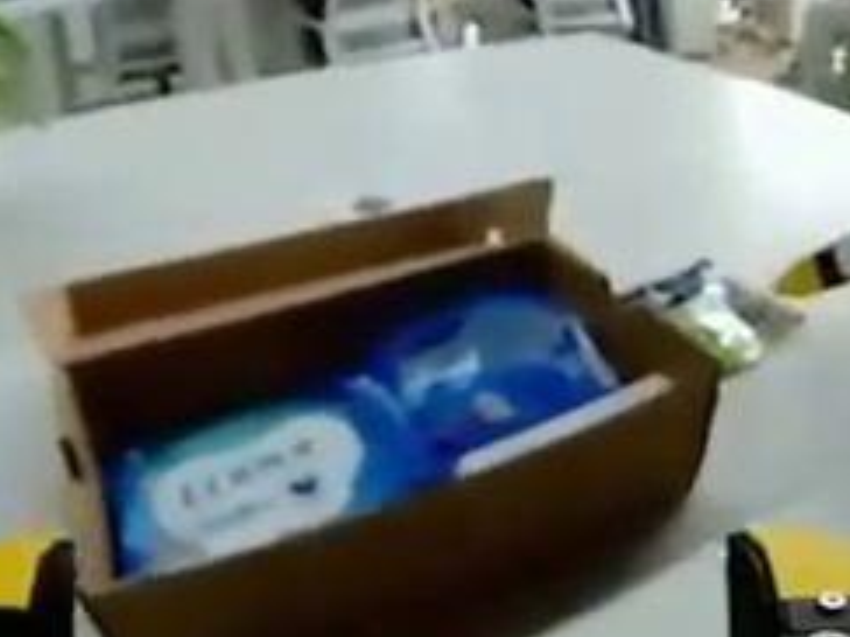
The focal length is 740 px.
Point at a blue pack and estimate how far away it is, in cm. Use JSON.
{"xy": [494, 362], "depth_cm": 38.6}
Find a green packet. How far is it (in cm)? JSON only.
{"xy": [718, 309], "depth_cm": 51.0}
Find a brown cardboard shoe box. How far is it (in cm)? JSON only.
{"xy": [176, 344], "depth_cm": 36.8}
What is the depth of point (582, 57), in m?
1.25
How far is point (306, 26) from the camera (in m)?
2.96
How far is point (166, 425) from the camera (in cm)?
37.6
